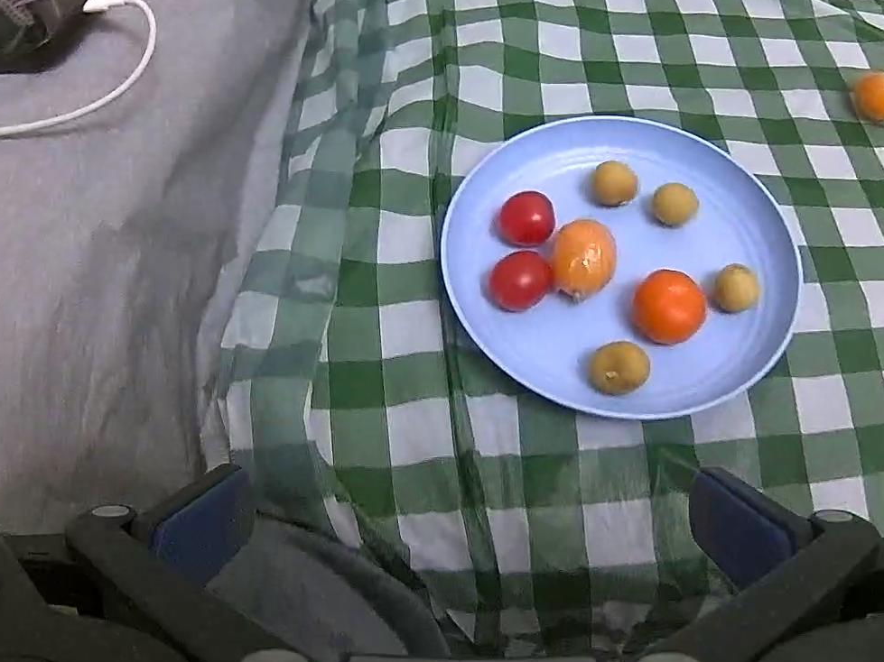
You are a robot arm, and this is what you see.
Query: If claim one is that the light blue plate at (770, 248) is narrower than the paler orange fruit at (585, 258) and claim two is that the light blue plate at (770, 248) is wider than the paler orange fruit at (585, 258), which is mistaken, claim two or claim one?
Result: claim one
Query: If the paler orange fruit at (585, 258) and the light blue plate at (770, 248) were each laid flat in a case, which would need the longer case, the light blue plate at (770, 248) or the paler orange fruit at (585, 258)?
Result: the light blue plate
